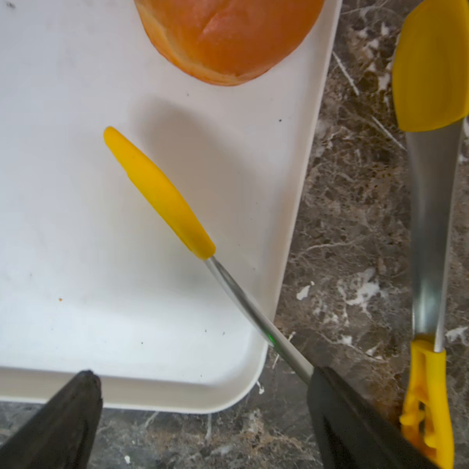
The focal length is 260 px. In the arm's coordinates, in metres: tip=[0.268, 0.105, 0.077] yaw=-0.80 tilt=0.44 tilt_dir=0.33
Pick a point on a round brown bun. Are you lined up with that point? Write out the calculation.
Round brown bun: at (229, 36)
Going straight down, the gripper lands at: (185, 315)
Offset right in the image ≈ 0.014 m
Offset up in the image ≈ 0.128 m
Image right, in the arm's axes = (cos(yaw), sin(yaw)) = (cos(-0.80), sin(-0.80)) = (0.697, -0.717)
Image up, in the arm's axes = (-sin(yaw), cos(yaw)) = (0.717, 0.697)
Move = offset right × image right + offset up × image up = 0.014 × (0.697, -0.717) + 0.128 × (0.717, 0.697) = (0.102, 0.079) m
Target = tip + move = (0.268, 0.105) + (0.102, 0.079) = (0.370, 0.184) m
Length of the move = √(0.102² + 0.079²) = 0.129 m
Lined up (within 0.02 m)? 0.129 ≥ 0.02, so no
